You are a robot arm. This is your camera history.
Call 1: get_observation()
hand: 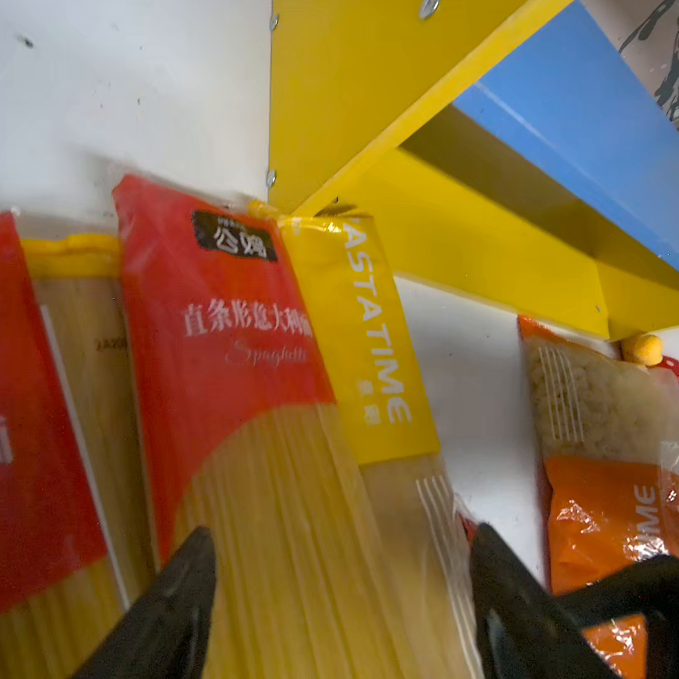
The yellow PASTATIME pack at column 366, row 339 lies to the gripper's right.
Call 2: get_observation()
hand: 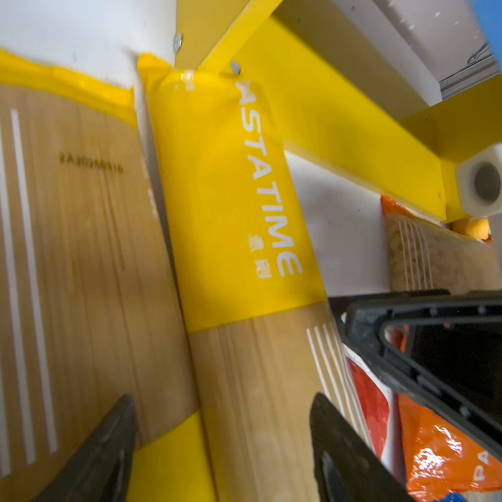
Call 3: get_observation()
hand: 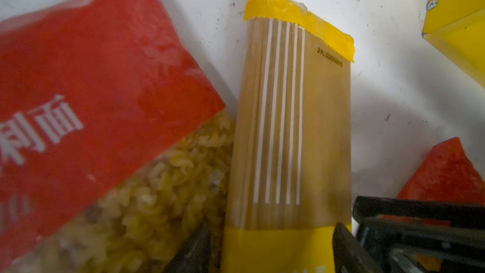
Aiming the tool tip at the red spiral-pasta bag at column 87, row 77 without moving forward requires 3 inches to the left and 3 inches up.
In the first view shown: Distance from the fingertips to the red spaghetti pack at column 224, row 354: 3 inches.
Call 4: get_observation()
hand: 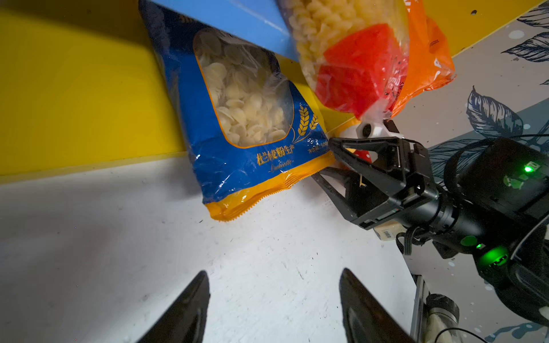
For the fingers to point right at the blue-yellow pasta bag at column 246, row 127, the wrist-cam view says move up.
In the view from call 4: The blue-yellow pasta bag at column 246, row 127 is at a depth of 6 inches.
